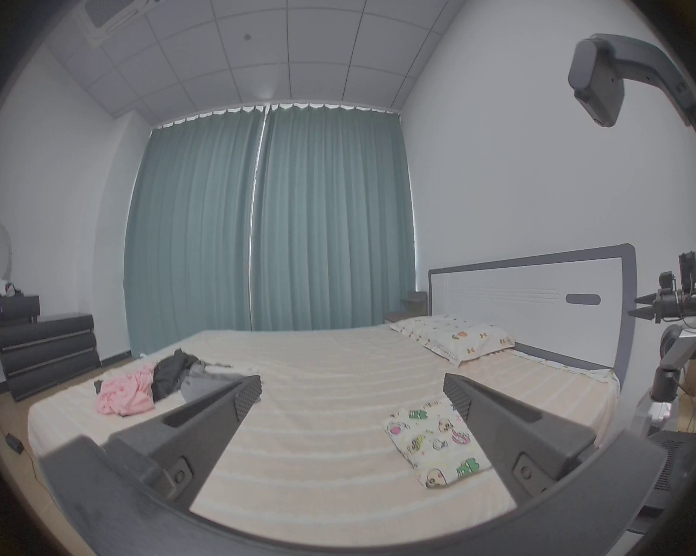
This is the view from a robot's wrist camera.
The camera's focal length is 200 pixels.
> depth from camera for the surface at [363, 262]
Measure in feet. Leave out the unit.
6.2
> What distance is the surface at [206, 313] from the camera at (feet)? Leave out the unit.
5.2
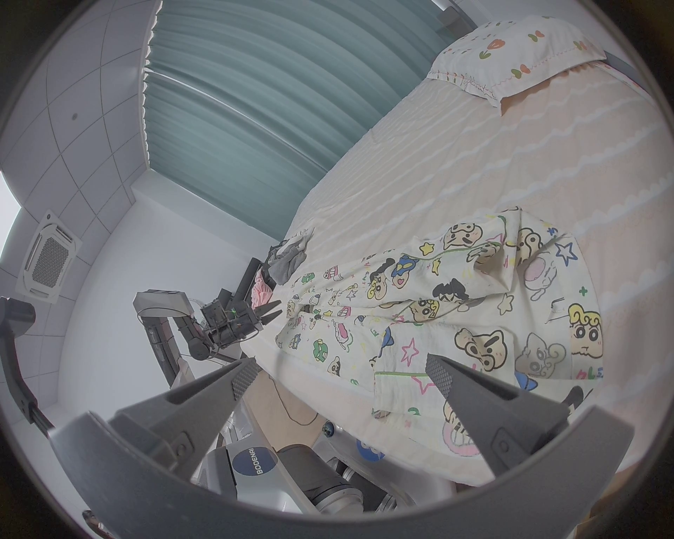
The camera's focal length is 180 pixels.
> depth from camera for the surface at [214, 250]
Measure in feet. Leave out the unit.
7.8
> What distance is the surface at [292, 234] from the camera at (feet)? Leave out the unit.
4.2
